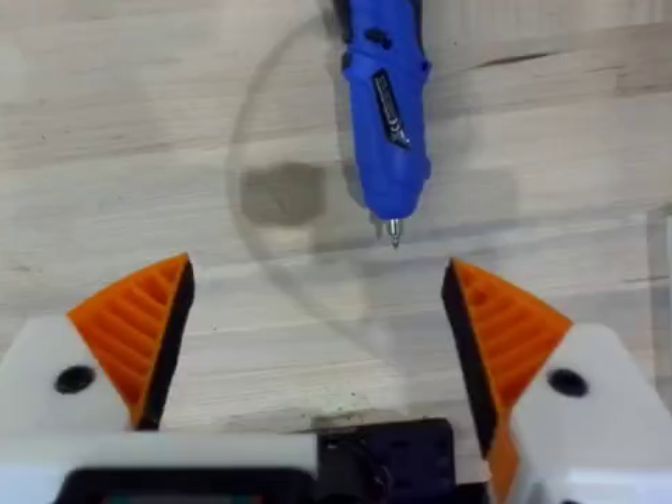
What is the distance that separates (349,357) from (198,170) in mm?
189

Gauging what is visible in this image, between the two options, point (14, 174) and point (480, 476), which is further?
point (480, 476)

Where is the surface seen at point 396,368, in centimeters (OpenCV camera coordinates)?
(4.9, 9.5, 42.0)

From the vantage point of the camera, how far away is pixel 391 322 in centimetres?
40.8

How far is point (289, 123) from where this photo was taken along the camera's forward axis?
358 millimetres

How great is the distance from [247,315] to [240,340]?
2.3 centimetres

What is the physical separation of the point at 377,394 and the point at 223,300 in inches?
5.86

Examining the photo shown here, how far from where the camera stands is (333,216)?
1.244 ft

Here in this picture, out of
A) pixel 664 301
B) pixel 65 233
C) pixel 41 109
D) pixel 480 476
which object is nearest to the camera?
pixel 41 109

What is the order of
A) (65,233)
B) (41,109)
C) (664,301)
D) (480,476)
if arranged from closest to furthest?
(41,109) → (65,233) → (664,301) → (480,476)

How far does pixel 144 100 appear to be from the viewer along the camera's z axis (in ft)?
1.139

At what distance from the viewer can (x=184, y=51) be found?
0.339 meters

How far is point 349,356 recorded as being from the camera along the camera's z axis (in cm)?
41.5

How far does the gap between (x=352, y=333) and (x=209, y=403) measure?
0.439ft

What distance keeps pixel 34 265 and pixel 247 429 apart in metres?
0.216

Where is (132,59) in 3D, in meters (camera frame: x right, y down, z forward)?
(-0.139, -0.131, 0.339)

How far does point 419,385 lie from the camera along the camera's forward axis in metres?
0.426

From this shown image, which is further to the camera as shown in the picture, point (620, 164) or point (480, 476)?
point (480, 476)

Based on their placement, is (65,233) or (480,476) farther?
(480,476)

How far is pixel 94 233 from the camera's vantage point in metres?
0.374

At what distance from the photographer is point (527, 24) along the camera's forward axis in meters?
0.347

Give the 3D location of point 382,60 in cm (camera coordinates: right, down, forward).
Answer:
(2.8, -11.6, 31.0)

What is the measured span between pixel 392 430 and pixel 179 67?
323 millimetres
